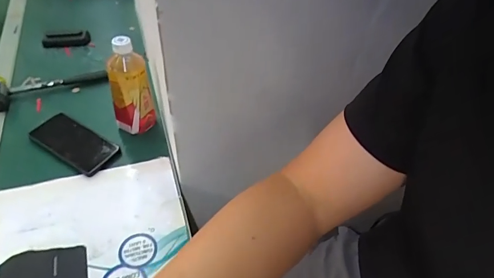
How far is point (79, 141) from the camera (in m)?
0.659
